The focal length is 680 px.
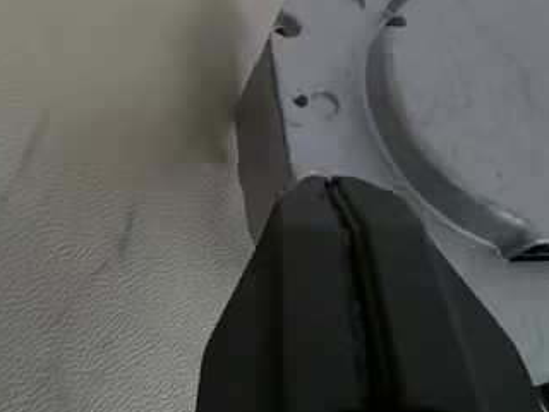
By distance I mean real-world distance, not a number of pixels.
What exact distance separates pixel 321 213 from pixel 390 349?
2.1 centimetres

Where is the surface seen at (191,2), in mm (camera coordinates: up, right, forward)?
(49, -20, 160)

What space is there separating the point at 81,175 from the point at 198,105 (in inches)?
1.42

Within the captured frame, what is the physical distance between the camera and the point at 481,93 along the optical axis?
0.12m

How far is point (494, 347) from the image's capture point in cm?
6.7

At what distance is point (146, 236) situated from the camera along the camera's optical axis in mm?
139

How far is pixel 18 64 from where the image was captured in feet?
0.41

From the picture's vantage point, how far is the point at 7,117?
0.394 ft

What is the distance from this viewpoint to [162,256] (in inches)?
5.55

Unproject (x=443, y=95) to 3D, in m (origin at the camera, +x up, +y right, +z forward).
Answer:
(0.020, 0.030, 0.121)

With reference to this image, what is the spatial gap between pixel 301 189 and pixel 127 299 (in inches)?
2.31

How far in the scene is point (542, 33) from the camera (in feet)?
0.48

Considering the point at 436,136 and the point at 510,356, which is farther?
the point at 436,136

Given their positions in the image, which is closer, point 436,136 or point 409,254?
point 409,254

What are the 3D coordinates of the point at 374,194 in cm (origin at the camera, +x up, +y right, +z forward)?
(0.1, 1.2, 8.3)

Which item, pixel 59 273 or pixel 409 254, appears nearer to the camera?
pixel 409 254

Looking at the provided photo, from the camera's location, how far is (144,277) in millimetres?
137

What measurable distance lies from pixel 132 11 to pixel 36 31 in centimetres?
2.5

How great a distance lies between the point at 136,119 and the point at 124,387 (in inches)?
2.09

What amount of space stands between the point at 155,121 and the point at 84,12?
1.06 inches

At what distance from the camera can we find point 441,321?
0.215 ft
